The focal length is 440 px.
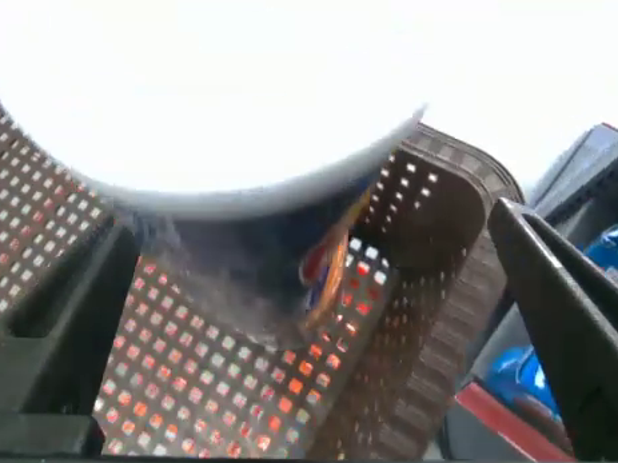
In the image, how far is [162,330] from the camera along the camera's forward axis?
0.259 meters

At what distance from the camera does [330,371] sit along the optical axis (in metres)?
0.252

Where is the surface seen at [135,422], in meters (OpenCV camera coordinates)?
(-0.099, 0.108, 0.241)

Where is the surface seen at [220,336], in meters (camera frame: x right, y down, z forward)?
(-0.053, 0.063, 0.258)

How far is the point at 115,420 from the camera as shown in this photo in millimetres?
241

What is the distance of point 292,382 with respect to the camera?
250 millimetres

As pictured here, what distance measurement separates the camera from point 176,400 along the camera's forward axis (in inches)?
9.67

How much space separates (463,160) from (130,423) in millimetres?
227

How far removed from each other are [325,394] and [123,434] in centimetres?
11.6

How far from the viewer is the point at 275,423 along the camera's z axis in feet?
0.793

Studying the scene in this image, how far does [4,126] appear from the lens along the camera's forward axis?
310 mm

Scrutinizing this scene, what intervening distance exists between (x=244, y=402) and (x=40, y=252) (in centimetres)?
16.4

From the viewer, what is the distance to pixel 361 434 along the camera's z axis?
18.6 centimetres

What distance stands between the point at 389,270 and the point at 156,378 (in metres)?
0.153

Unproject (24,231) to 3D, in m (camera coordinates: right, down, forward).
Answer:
(-0.191, 0.000, 0.282)

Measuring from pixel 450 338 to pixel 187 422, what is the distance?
0.155 meters

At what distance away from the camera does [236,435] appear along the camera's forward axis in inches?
9.41

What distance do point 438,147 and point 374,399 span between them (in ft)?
0.396
